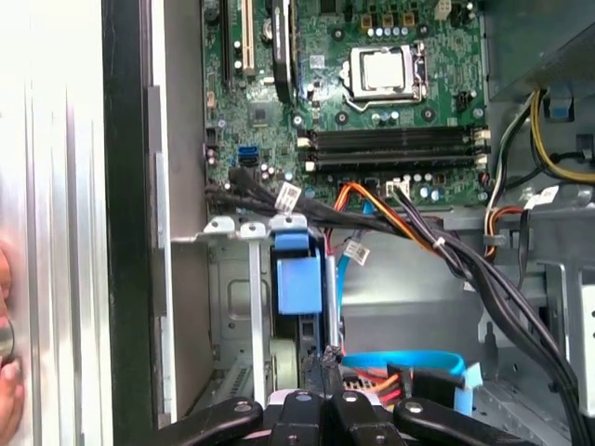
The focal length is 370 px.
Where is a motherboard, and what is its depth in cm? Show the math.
Position in the image: (329, 93)
Opposite edges: (205, 103), (484, 103)
Apparent size = 484 - 205 = 279 px
Physical size ~ 24.4 cm
Distance = focal length * physical size / apparent size = 370 * 24.4 / 279 = 32.4 cm
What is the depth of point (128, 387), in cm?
16.2
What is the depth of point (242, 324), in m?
0.333
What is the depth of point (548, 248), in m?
0.242
